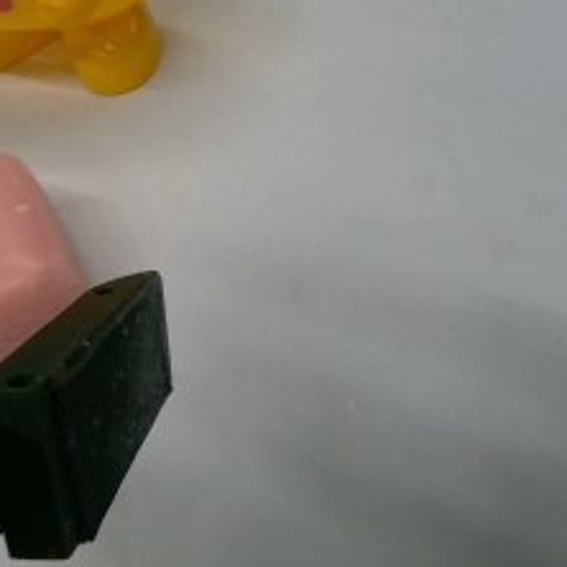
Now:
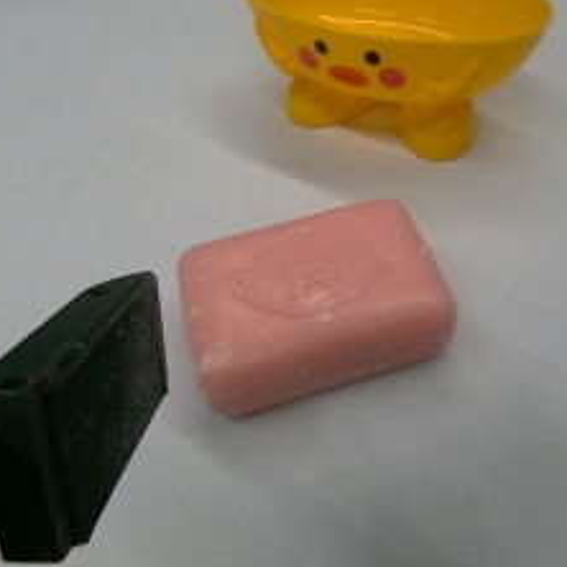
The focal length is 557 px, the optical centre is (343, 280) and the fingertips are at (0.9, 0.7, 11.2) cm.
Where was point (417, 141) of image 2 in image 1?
[84, 75]
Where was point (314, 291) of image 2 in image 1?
out of view
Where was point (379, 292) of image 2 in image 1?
out of view
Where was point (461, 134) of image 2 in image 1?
[135, 56]
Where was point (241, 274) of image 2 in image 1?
out of view
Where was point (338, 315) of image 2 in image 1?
out of view
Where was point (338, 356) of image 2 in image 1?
out of view
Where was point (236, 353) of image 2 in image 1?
out of view
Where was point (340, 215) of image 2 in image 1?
out of view
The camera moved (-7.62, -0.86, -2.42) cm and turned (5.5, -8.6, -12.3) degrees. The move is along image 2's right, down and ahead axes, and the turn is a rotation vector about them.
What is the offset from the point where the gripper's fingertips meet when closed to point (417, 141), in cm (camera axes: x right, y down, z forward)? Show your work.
Match in image 1: (84, 75)
Lens distortion: small
With the camera's turn undone = (84, 75) rotated by (-5.5, 8.6, 12.3) degrees = (225, 105)
Shift in x = 225 - 417 = -192 px
Pixels from centre = 225 - 343 = -118 px
Depth = (focal length * move right - pixels from centre * move ahead) / shift = (557 * (-7.62) - (-118) * (-2.42)) / (-192) = (-4244.34 - 285.56) / (-192) = -4529.9 / (-192) = 23.6 cm
Right of the camera = (x - centre x) * depth / focal length = (417 - 343) * 23.6 / 557 = 3.1 cm
Down from the camera = (y - centre y) * depth / focal length = (141 - 280) * 23.6 / 557 = -5.9 cm
Offset = (right, down, depth) - fingertips = (3.1, -5.9, 23.6) - (0.9, 0.7, 11.2) = (2.2, -6.6, 12.4) cm
Between the fingers? no
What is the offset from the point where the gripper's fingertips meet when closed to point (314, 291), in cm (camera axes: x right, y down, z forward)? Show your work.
Match in image 1: out of view, so can't triangulate
Depth by eye ~ 15.8 cm
Right of the camera = (x - centre x) * depth / focal length = (314 - 343) * 15.8 / 557 = -0.8 cm
Down from the camera = (y - centre y) * depth / focal length = (291 - 280) * 15.8 / 557 = 0.3 cm
Offset = (right, down, depth) - fingertips = (-0.8, 0.3, 15.8) - (0.9, 0.7, 11.2) = (-1.7, -0.4, 4.6) cm
Between the fingers? no
